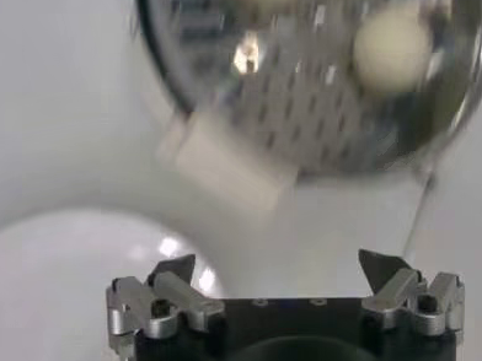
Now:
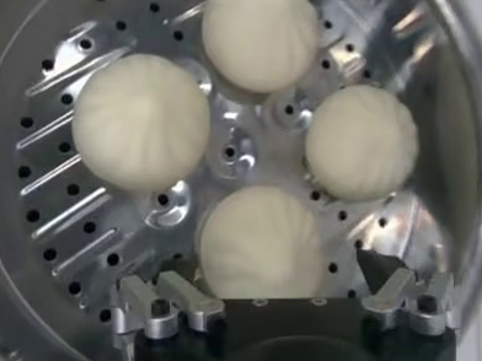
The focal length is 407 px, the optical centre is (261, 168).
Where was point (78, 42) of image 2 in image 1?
out of view
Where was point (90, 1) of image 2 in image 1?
out of view
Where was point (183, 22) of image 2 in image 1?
out of view
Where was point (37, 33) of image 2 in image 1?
out of view
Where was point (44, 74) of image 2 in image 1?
out of view
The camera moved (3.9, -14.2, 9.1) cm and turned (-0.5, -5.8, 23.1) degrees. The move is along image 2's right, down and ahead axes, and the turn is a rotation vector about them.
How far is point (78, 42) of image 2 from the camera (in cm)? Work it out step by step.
Match in image 1: out of view, so can't triangulate
Depth ≈ 24.4 cm
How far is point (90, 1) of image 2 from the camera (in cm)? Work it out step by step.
Match in image 1: out of view, so can't triangulate
Depth ≈ 24.8 cm
